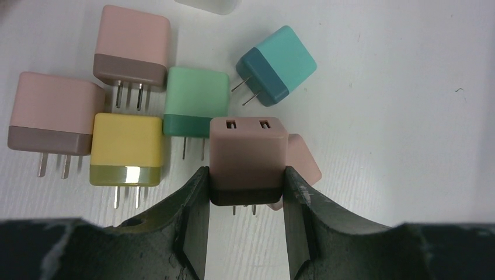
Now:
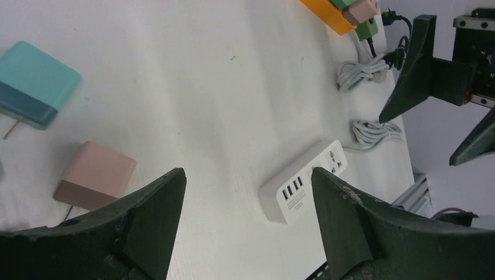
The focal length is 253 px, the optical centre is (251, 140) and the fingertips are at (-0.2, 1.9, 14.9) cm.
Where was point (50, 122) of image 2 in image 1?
[277, 102]
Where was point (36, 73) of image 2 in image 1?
[288, 55]
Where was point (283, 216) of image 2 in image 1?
out of view
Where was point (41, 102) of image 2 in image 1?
[282, 82]
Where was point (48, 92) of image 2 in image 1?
[289, 75]
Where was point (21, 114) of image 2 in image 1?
[265, 89]
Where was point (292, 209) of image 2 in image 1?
out of view
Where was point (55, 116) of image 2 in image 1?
[283, 98]
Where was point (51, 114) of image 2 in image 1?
[283, 94]
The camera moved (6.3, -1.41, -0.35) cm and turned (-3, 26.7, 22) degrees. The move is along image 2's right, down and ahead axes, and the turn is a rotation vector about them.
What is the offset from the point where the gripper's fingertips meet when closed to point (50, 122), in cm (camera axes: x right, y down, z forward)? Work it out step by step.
Match in image 1: (277, 102)
Lens distortion: small
Corrected for the turn = (277, 102) rotated by (3, -26.7, -22) degrees = (136, 101)
Shift in x = 136 - 50 = 86 px
Pixels from centre = 136 - 251 = -115 px
Depth = (focal length × move right - pixels from centre × move ahead) / shift = (253 × 6.3 - (-115) × (-0.35)) / 86 = (1593.9 - 40.25) / 86 = 1553.65 / 86 = 18.1 cm
Right of the camera ≈ -14.6 cm
Down from the camera ≈ -1.3 cm
From the fingertips = (right, down, depth) - fingertips = (-14.6, -1.3, 18.1) - (-0.2, 1.9, 14.9) = (-14.4, -3.2, 3.2) cm
Is that point where the fingertips would close? no
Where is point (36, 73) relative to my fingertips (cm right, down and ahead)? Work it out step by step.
Match in image 1: (288, 55)
Lens distortion: small
Corrected for the turn = (288, 55) rotated by (3, -26.7, -22) degrees = (127, 49)
Shift in x = 127 - 36 = 91 px
Pixels from centre = 127 - 251 = -124 px
Depth = (focal length × move right - pixels from centre × move ahead) / shift = (253 × 6.3 - (-124) × (-0.35)) / 91 = (1593.9 - 43.4) / 91 = 1550.5 / 91 = 17.0 cm
Right of the camera ≈ -14.6 cm
Down from the camera ≈ -4.6 cm
From the fingertips = (right, down, depth) - fingertips = (-14.6, -4.6, 17.0) - (-0.2, 1.9, 14.9) = (-14.4, -6.5, 2.1) cm
Is that point where the fingertips would close? no
